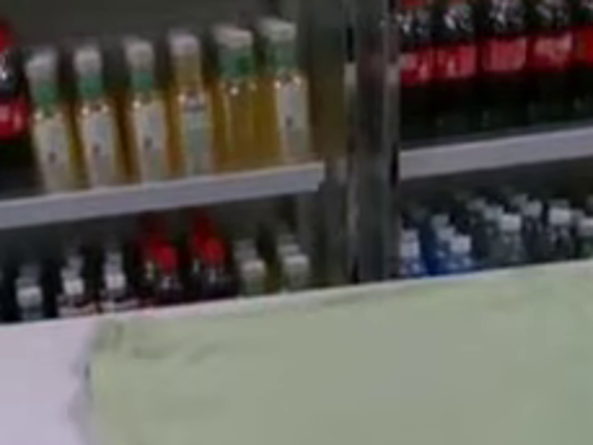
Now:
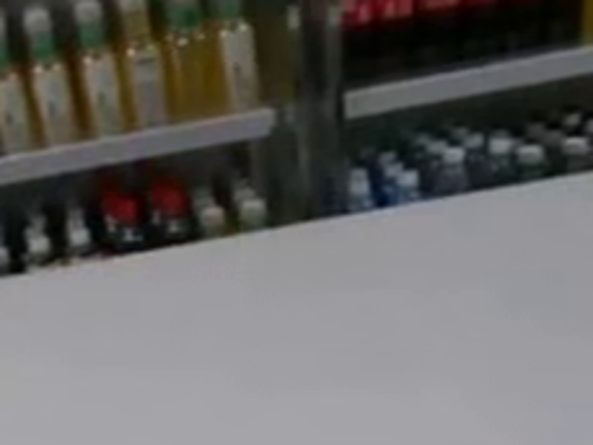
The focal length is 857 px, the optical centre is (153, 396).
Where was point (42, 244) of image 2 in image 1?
[77, 286]
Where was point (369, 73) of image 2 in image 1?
[426, 133]
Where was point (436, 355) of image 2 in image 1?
out of view
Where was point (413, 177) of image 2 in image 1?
[466, 242]
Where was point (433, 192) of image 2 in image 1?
[487, 260]
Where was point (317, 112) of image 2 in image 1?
[369, 170]
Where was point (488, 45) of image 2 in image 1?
[552, 111]
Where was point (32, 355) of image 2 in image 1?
[32, 414]
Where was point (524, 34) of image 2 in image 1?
[591, 103]
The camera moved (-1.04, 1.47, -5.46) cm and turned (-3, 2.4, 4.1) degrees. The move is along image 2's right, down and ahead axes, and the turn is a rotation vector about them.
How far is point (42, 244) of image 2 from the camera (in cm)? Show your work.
In image 1: (77, 286)
Lens distortion: small
Corrected for the turn = (77, 286) rotated by (3, -2.4, -4.1) degrees = (31, 247)
Shift in x = 31 − 42 = -11 px
Pixels from centre = 31 − 153 = -122 px
Depth = (focal length × move right − pixels from centre × move ahead) / shift = (857 × (-1.04) − (-122) × (-5.46)) / (-11) = (-891.28 − 666.12) / (-11) = -1557.4 / (-11) = 141.6 cm
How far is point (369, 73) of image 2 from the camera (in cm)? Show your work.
In image 1: (426, 133)
Lens distortion: small
Corrected for the turn = (426, 133) rotated by (3, -2.4, -4.1) degrees = (370, 69)
Shift in y = 69 − 73 = -4 px, too small to triangulate
Depth ≈ 136.6 cm
